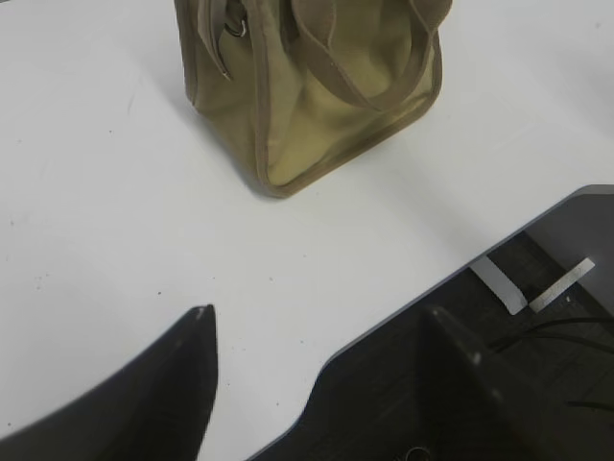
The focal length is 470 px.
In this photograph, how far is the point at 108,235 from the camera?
0.388 metres

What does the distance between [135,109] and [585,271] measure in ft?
3.242

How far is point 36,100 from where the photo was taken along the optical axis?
47.1 cm

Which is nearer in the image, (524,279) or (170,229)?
(170,229)

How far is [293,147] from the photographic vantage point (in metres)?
0.397

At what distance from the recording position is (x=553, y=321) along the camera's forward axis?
42.77 inches

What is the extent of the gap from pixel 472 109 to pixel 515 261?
753mm

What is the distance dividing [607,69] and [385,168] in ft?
1.028

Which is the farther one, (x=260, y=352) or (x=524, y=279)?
(x=524, y=279)

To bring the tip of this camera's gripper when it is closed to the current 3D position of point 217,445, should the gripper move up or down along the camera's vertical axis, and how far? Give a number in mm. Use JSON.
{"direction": "down", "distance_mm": 113}

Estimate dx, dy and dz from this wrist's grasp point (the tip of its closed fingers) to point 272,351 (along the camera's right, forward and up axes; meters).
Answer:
(-0.027, 0.224, -0.064)

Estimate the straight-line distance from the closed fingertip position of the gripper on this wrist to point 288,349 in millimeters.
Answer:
234

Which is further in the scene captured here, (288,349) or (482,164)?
(482,164)

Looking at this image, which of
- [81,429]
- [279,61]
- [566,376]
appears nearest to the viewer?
[81,429]

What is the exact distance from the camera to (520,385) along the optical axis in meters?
0.082

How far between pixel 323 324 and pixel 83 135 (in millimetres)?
287

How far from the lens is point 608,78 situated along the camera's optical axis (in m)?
0.537

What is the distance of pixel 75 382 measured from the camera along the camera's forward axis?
12.67 inches

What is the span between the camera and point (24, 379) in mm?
320

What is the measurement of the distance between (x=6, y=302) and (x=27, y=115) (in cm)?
19.9

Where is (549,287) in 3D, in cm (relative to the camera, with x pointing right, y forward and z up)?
(55.8, 109.7, -16.8)

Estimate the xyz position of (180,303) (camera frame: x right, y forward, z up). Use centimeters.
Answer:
(-9.6, 35.9, -6.8)

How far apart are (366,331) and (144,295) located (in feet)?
0.561

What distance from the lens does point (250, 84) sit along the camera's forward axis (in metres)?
0.359

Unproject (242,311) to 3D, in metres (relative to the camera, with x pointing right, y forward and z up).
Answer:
(-0.049, 0.359, -0.074)

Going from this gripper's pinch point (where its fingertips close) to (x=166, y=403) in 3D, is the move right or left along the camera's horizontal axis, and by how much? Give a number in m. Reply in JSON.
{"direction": "left", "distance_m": 0.027}

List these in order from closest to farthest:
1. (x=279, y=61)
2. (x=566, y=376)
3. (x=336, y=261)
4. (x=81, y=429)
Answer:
(x=81, y=429), (x=279, y=61), (x=336, y=261), (x=566, y=376)
